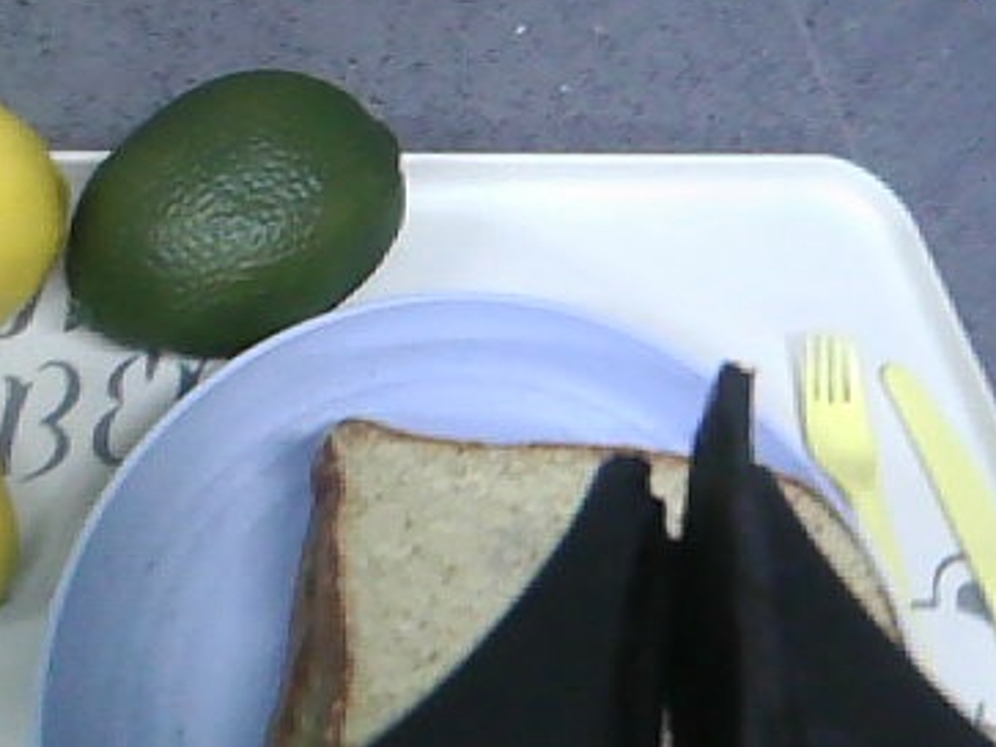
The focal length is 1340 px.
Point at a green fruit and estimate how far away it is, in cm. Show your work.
Position in the image: (248, 204)
Opposite edges: (71, 287), (392, 137)
Span in the image = sqrt((392 - 71)^2 + (287 - 137)^2) = 354 px
Actual span: about 8.4 cm
Distance = focal length * actual span / span in the image = 1340 * 8.4 / 354 = 31.8 cm
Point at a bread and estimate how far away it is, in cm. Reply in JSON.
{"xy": [432, 531], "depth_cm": 30.9}
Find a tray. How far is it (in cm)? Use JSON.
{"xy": [717, 256], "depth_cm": 46.1}
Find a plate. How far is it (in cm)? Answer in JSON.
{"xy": [168, 616], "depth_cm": 31.7}
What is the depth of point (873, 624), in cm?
8.8
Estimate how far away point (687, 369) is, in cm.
41.1
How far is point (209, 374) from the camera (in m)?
0.354
